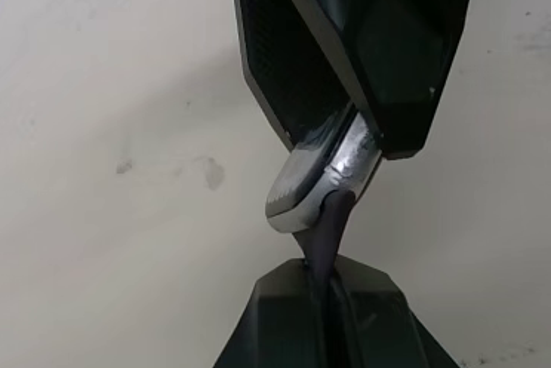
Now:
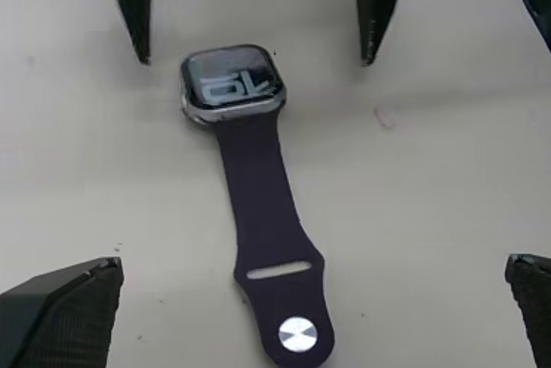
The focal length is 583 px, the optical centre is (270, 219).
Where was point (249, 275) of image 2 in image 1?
out of view
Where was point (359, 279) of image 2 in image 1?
out of view
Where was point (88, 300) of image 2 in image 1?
on the gripper
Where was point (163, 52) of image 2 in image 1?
hidden
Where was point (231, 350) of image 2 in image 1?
out of view
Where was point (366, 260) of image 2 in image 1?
out of view
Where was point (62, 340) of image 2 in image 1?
on the gripper
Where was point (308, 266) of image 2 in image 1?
out of view
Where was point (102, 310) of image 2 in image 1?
on the gripper
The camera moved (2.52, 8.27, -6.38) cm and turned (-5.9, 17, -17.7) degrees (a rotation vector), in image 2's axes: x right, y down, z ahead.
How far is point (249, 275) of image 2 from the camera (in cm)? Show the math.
Match in image 1: out of view, so can't triangulate
Depth ≈ 17.2 cm
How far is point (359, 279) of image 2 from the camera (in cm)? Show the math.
Match in image 1: out of view, so can't triangulate
Depth ≈ 17.2 cm
